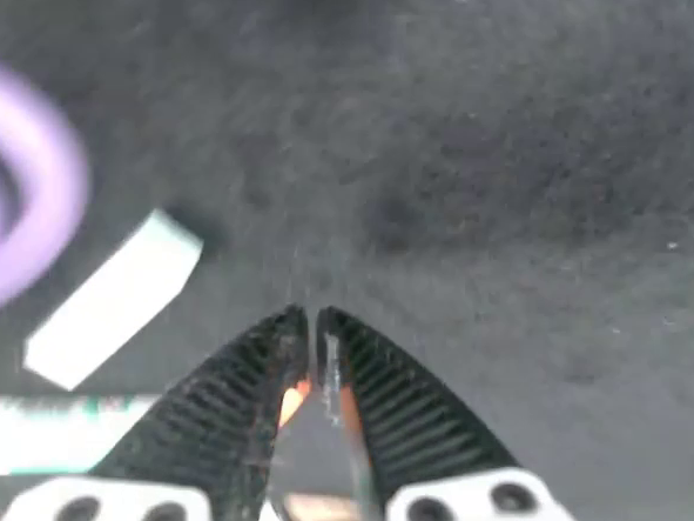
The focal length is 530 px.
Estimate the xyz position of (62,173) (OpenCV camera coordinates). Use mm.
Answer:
(-73, -22, 137)

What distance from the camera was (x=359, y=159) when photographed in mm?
128

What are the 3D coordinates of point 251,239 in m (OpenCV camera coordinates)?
(-0.026, -0.006, 0.146)

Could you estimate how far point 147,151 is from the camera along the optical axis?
13.1 cm

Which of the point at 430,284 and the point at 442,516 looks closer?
the point at 442,516

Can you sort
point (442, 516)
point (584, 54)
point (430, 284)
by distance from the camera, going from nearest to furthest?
point (442, 516), point (584, 54), point (430, 284)

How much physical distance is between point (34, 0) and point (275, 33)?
0.165 feet

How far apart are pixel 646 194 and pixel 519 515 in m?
0.090

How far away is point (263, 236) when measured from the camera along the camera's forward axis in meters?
0.145

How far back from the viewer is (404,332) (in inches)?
6.47

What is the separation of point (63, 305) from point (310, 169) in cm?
9.6

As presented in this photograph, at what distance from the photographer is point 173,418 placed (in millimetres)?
96

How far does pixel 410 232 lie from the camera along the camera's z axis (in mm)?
141

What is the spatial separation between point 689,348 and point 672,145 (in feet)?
0.236

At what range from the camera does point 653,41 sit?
0.108 metres

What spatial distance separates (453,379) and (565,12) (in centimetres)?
11.4

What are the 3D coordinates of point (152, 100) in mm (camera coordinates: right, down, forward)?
(-45, -37, 122)

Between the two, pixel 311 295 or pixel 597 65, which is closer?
pixel 597 65

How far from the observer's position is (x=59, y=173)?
13.7 centimetres

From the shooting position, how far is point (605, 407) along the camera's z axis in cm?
18.1

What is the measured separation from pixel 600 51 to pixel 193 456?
0.110 m

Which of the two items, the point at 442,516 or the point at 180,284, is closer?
the point at 442,516

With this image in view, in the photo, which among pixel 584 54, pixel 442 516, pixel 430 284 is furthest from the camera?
pixel 430 284
